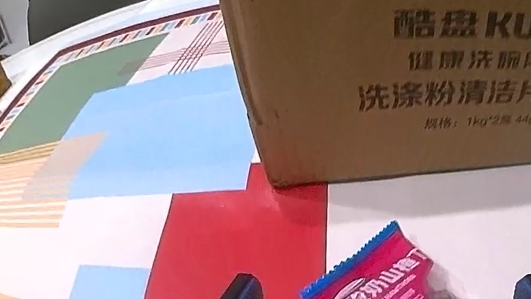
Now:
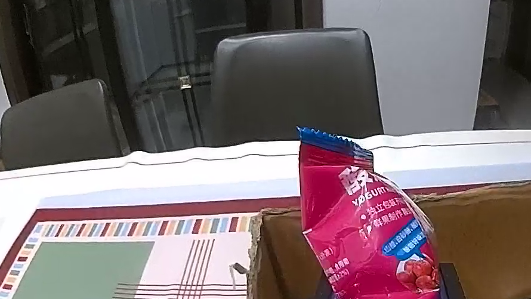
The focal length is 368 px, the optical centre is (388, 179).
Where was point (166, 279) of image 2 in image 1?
[174, 49]
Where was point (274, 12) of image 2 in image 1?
out of view
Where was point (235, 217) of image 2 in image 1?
hidden
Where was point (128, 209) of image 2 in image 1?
[148, 22]
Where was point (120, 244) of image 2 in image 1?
[135, 42]
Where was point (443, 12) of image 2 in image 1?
out of view
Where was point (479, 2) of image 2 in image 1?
out of view
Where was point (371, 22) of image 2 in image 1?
out of view
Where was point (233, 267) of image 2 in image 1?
hidden
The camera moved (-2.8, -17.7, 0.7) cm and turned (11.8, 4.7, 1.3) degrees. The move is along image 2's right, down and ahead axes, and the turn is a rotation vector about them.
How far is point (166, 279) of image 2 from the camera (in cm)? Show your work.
Same point in image 1: (174, 49)
Lens distortion: too large to triangulate
Depth ~ 33.5 cm
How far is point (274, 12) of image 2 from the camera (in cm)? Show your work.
Same point in image 1: out of view, so can't triangulate
Depth ~ 120.4 cm
